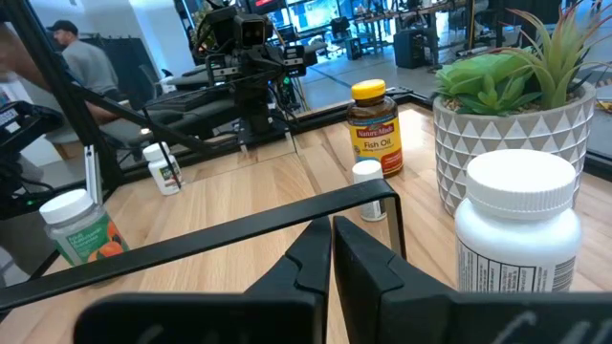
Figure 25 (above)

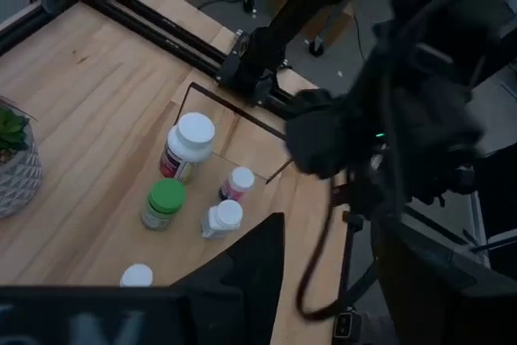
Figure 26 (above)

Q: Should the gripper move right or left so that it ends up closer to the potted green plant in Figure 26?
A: Left.
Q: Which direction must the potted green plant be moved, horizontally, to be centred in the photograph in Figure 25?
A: Left.
